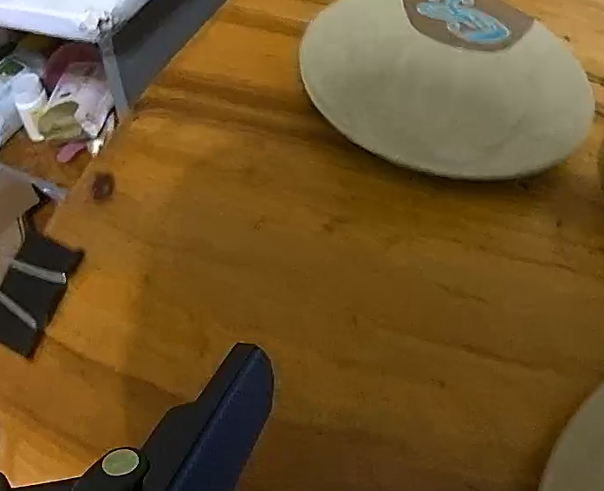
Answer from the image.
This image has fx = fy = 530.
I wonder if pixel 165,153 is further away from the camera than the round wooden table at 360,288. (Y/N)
Y
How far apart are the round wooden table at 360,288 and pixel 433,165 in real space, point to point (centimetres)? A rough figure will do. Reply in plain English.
6 cm
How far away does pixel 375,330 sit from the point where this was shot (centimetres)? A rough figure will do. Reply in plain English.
19 cm from the camera.
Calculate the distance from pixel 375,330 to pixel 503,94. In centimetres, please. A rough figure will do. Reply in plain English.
About 14 cm, straight-line.
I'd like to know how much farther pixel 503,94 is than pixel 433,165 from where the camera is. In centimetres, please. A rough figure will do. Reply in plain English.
Just about 4 cm.
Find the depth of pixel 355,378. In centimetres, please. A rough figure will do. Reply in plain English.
Somewhere near 18 cm.
